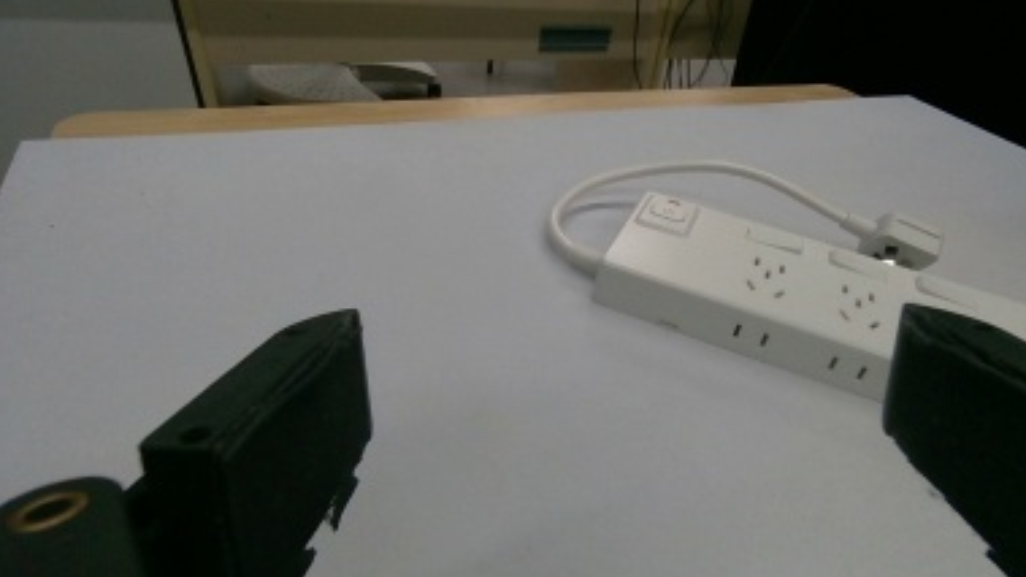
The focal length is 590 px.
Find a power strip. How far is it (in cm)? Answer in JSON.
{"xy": [781, 296], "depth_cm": 27.4}
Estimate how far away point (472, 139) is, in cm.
42.3
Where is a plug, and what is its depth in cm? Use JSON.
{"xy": [902, 239], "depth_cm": 32.5}
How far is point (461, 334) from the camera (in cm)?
26.2
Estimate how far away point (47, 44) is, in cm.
102.4
